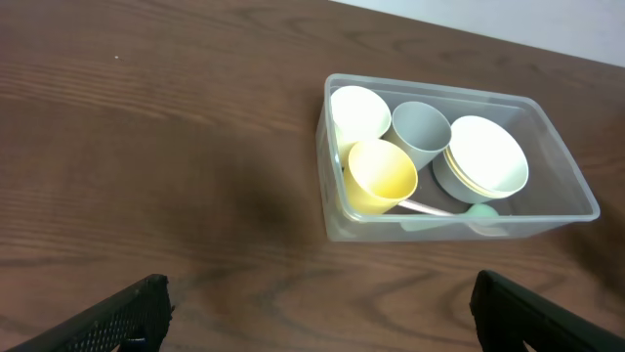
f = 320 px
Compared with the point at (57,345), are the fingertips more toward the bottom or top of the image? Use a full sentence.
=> The fingertips are nearer the top of the image than the point at (57,345).
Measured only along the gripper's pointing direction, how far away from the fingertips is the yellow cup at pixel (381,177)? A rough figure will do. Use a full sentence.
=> In the pointing direction, the distance still to close between the jaws and the yellow cup at pixel (381,177) is 26 cm.
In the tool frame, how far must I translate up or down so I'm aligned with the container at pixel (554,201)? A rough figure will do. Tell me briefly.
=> It's 13 cm down.
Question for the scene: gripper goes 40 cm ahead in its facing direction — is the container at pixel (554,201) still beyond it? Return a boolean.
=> False
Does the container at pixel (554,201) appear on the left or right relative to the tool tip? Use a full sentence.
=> To line up with the container at pixel (554,201), the gripper must shift right.
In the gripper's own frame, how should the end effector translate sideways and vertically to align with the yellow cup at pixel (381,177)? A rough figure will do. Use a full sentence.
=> It's 8 cm right and 9 cm down in the gripper's frame.
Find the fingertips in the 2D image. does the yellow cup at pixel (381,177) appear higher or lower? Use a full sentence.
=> The yellow cup at pixel (381,177) is higher in the 2D image.
